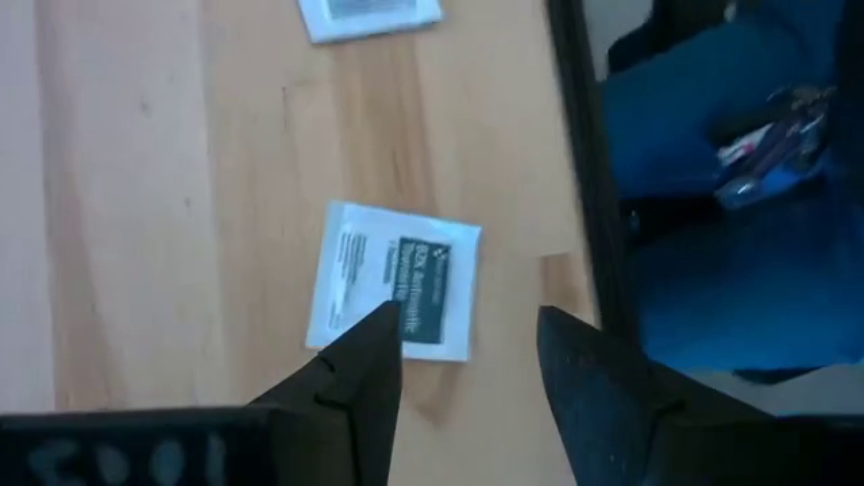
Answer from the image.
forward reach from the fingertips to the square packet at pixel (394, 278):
5 cm
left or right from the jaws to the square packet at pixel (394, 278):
left
